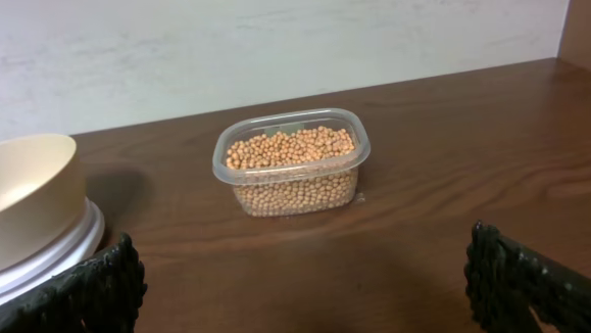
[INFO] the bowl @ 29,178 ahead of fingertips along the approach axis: 9.8 inches.
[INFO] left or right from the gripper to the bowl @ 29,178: Left.
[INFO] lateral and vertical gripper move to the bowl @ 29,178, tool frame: 12.0 inches left, 4.5 inches down.
